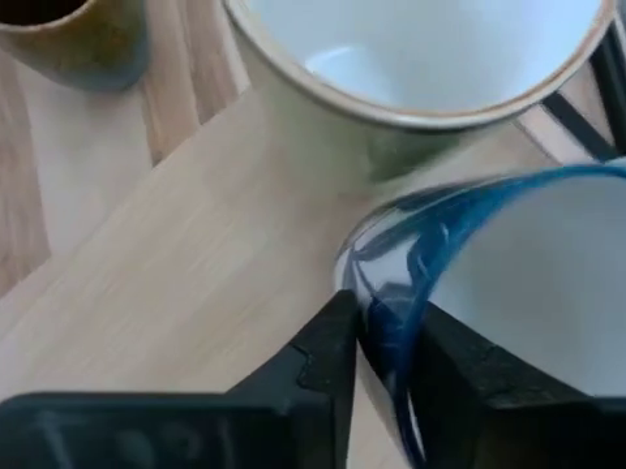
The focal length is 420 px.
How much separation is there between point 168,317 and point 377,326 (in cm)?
11.8

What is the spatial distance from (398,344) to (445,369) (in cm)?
1.6

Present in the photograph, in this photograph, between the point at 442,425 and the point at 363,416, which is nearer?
the point at 442,425

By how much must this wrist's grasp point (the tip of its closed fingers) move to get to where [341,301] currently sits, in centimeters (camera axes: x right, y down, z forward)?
(-1.0, -0.4, -1.1)

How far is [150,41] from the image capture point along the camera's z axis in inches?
13.59

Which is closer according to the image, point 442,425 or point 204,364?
point 442,425

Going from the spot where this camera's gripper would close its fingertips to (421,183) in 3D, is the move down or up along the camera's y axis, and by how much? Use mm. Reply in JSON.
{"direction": "up", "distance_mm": 44}

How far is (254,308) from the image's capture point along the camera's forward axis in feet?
0.60

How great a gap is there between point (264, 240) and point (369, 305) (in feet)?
0.33

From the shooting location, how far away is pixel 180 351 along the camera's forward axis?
178 mm

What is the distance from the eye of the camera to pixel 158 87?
345 millimetres

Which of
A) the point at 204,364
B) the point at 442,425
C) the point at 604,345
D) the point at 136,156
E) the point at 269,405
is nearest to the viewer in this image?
the point at 269,405

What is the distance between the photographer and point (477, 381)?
0.06m

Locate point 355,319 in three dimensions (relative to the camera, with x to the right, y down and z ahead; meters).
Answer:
(0.009, 0.018, 0.091)

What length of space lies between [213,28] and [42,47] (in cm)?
15.8

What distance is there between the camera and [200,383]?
0.18 metres

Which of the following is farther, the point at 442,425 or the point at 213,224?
the point at 213,224

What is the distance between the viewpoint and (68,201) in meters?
0.33

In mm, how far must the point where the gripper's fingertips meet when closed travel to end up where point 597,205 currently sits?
60

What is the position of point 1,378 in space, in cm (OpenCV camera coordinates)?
(-12.3, 5.7, 17.3)

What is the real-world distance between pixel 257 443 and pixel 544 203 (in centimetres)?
9.7

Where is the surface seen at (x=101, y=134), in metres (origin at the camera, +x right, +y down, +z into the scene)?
(-0.163, -0.077, 0.335)

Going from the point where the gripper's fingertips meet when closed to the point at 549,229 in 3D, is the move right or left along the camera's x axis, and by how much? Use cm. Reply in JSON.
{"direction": "right", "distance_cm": 4.6}

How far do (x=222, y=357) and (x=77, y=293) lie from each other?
0.07 metres

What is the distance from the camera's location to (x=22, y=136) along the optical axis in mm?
332

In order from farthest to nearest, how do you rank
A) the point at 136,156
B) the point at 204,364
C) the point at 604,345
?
1. the point at 136,156
2. the point at 204,364
3. the point at 604,345

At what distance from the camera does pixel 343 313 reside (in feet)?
0.29
